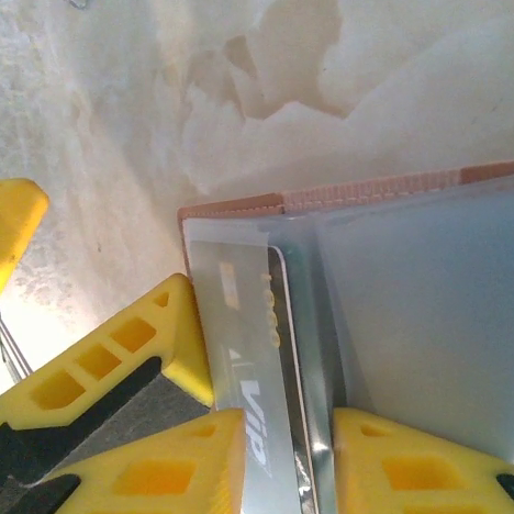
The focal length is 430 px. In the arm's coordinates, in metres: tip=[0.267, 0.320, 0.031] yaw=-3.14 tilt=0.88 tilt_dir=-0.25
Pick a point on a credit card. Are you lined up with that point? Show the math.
Credit card: at (254, 327)
Spot straight below the gripper: (289, 429)
Error right in the picture: about -0.012 m
Error up in the picture: about 0.020 m
Picture right, in the arm's axes = (cos(yaw), sin(yaw)) = (cos(-3.14), sin(-3.14)) = (-1.000, -0.002)
Picture up, in the arm's axes = (-sin(yaw), cos(yaw)) = (0.002, -1.000)
Move = error right * picture right + error up * picture up = -0.012 * (-1.000, -0.002) + 0.020 * (0.002, -1.000) = (0.012, -0.020) m
New position = tip + move = (0.267, 0.320) + (0.012, -0.020) = (0.279, 0.300) m
Length of the move = sqrt(0.012^2 + (-0.020)^2) = 0.023 m
Lined up (within 0.02 m)? 0.023 >= 0.02, so no
